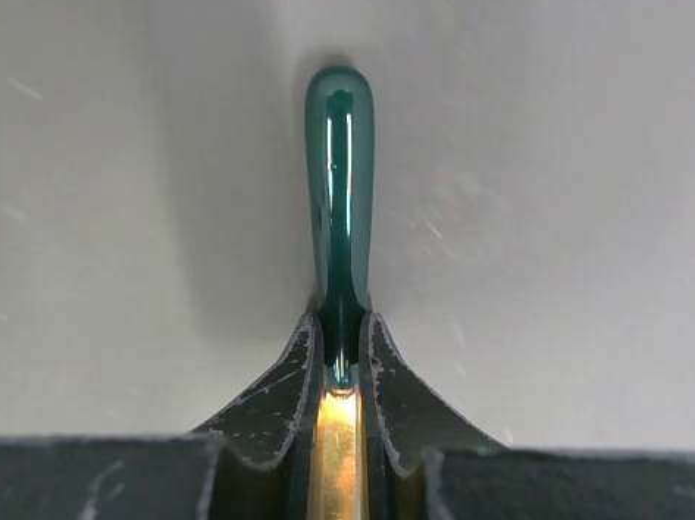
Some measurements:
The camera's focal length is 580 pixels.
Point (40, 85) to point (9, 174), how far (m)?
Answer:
0.020 m.
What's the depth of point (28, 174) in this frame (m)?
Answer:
0.119 m.
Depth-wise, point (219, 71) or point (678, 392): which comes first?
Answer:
Point (219, 71).
